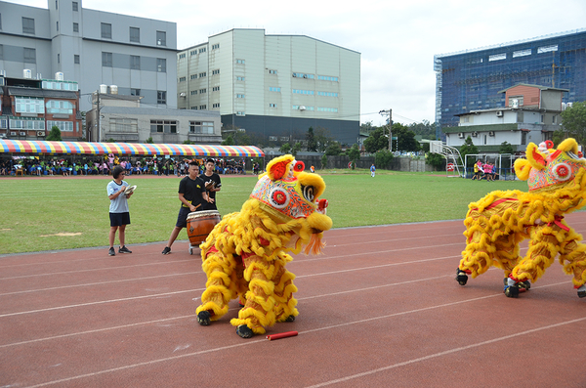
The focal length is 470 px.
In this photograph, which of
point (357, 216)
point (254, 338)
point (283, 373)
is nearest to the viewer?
point (283, 373)

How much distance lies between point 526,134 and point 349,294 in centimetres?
5892

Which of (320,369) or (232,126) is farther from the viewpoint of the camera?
(232,126)

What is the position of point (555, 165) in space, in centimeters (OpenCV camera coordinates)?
(357, -39, 639)

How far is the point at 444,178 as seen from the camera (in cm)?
4431

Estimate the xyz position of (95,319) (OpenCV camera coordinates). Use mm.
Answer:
(-2429, 1536, 5770)

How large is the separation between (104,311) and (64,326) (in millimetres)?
624

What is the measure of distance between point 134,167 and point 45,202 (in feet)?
91.0

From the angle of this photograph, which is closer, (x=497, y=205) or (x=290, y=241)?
(x=290, y=241)

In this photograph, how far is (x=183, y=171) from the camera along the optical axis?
46.6m

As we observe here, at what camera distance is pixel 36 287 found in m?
7.22

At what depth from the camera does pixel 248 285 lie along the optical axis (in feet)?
18.6

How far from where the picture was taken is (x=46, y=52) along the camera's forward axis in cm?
7194

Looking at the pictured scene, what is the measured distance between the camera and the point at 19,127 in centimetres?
5769

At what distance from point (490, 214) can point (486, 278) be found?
1578 millimetres

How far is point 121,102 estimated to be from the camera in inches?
2635

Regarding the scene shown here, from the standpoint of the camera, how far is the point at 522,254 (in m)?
9.74

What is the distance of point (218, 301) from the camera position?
18.1 feet

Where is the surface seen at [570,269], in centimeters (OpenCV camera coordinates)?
(389, 105, 657)

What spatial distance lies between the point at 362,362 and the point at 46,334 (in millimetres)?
3510

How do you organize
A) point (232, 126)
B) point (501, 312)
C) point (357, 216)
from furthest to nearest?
point (232, 126) > point (357, 216) > point (501, 312)

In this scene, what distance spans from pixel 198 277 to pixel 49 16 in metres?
78.2

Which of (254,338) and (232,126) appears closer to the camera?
(254,338)
